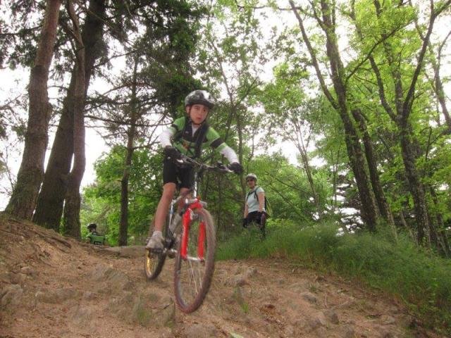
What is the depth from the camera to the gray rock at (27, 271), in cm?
407.6
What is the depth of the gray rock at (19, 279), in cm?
372.9
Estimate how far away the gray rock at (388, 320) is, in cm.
535.5
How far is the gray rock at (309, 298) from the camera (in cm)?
551.2
